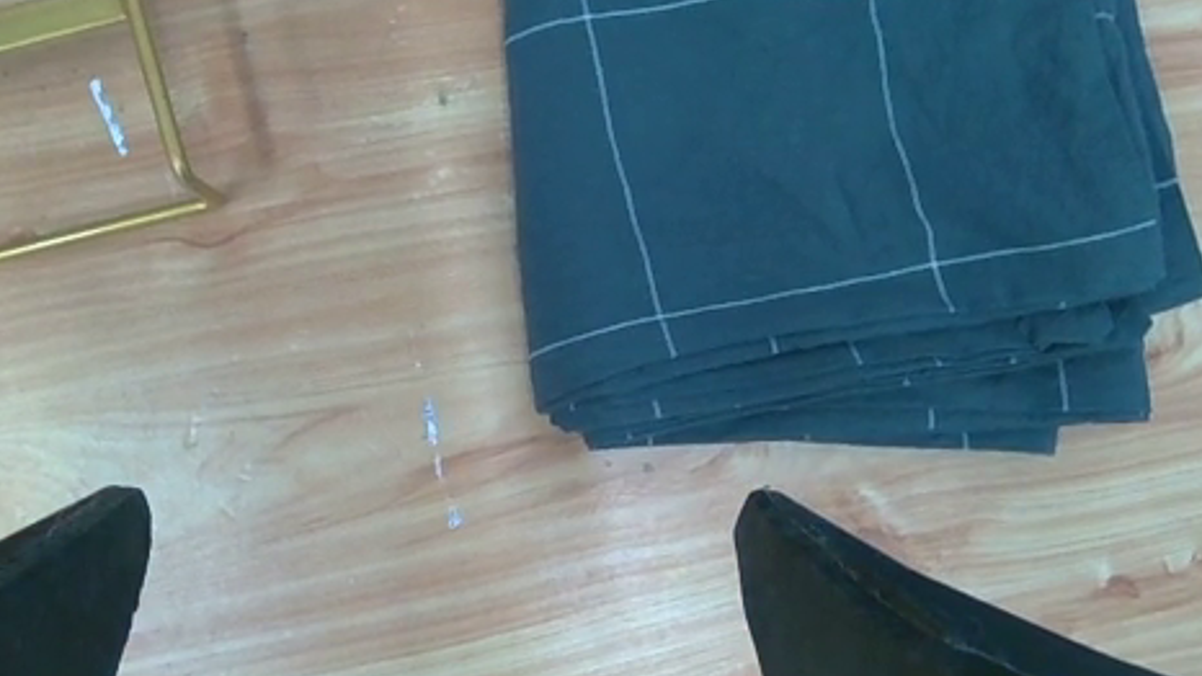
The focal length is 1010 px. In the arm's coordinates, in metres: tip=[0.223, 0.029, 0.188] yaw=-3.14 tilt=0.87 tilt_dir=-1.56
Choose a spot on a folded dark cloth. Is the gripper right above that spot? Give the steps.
Folded dark cloth: pixel (826, 112)
Where the gripper would land: (465, 449)
Error right in the picture ≈ 0.109 m
Error up in the picture ≈ 0.104 m
Picture right, in the arm's axes = (cos(yaw), sin(yaw)) = (cos(-3.14), sin(-3.14)) = (-1.000, -0.002)
Picture up, in the arm's axes = (-sin(yaw), cos(yaw)) = (0.002, -1.000)
Move = error right · picture right + error up · picture up = 0.109 · (-1.000, -0.002) + 0.104 · (0.002, -1.000) = (-0.109, -0.104) m
Target = tip + move = (0.223, 0.029) + (-0.109, -0.104) = (0.114, -0.075) m
Distance to move = √((-0.109)² + (-0.104)²) = 0.151 m
Lined up (within 0.02 m)? 0.151 ≥ 0.02, so no
